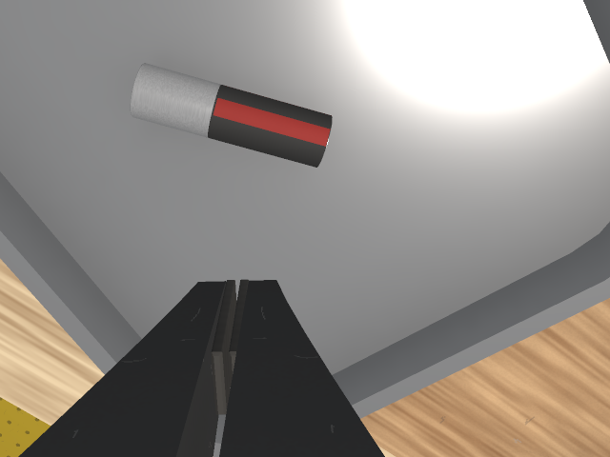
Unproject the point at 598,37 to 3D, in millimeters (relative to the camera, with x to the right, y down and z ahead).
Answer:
(97, -63, 188)

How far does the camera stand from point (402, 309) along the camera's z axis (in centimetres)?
22.4

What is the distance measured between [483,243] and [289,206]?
7.6 cm

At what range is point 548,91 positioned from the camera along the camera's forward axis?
0.637 ft

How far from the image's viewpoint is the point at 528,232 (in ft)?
0.700

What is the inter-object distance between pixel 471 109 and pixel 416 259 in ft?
0.195

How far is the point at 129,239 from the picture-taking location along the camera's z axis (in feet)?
0.690

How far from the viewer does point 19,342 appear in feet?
0.760

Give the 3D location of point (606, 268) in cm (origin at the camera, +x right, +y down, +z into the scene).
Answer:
(10.5, 1.4, 19.8)

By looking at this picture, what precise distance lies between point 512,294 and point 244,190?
10.9cm

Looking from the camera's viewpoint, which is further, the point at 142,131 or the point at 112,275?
the point at 112,275

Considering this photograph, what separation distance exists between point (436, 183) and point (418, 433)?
0.118m

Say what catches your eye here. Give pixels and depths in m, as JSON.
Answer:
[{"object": "battery", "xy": [230, 115], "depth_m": 0.176}, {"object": "tray", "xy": [373, 248], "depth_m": 0.214}]

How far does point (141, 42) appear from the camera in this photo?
7.25 inches

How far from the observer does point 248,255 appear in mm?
214

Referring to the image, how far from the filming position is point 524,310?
0.668 ft

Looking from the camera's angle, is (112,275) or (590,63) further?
(112,275)

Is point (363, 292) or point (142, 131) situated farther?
point (363, 292)
